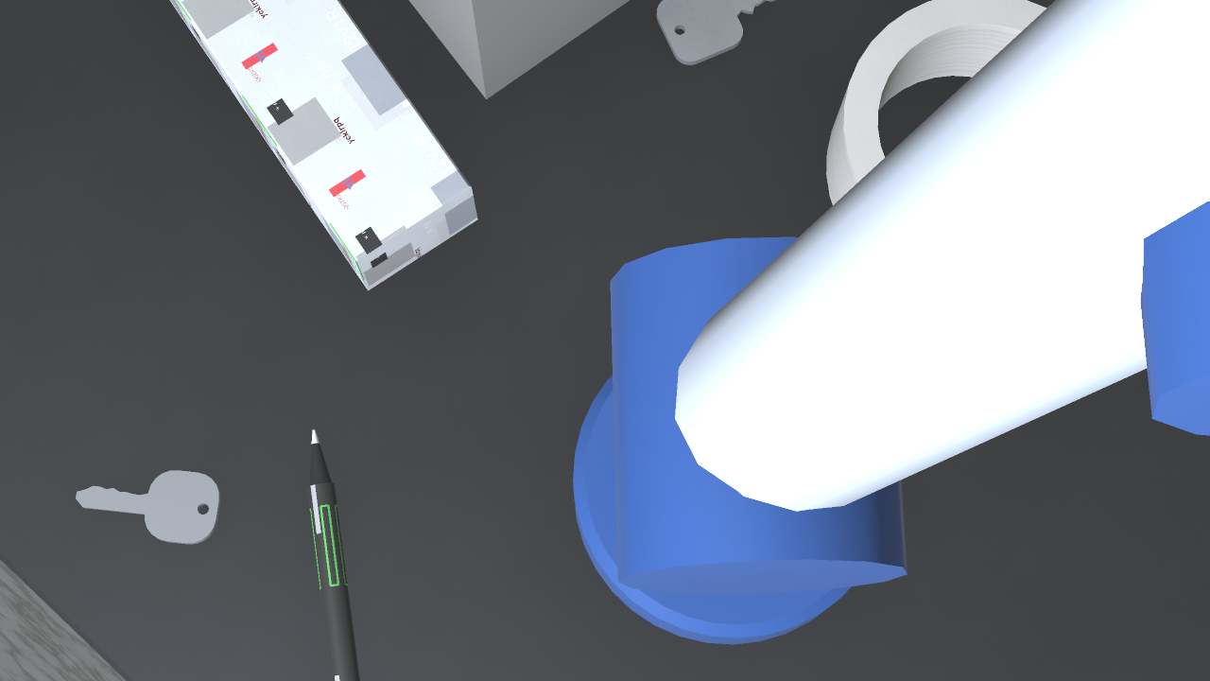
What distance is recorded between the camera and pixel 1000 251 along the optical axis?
0.312 metres

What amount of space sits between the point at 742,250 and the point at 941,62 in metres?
0.207

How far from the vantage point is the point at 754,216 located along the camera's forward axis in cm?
67.7

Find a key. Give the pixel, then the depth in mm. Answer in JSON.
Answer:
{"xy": [165, 505], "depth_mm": 646}

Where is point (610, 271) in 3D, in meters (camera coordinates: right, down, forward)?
(0.002, -0.025, 0.671)

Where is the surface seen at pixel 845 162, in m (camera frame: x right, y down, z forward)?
(0.084, -0.062, 0.639)

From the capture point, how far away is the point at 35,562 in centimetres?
64.4

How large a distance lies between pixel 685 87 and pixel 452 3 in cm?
10.4

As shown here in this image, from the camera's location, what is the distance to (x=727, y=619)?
0.606 metres

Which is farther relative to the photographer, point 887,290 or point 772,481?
point 772,481

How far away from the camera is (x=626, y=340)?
1.716 ft

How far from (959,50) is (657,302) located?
0.701 feet

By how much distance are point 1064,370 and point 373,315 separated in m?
0.373

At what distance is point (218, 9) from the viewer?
65.3 centimetres

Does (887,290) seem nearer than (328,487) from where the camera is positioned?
Yes

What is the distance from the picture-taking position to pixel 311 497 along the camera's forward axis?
2.104 feet

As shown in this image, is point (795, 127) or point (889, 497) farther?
point (795, 127)

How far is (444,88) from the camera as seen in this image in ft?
2.257
